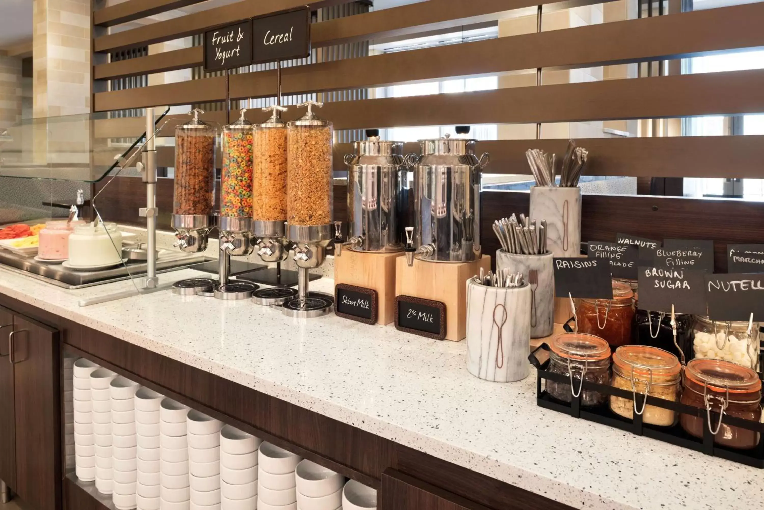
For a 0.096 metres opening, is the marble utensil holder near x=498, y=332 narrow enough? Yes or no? No.
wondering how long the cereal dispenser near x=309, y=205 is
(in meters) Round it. around 0.5 metres
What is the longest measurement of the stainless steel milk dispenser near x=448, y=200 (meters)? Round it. About 0.3 metres.
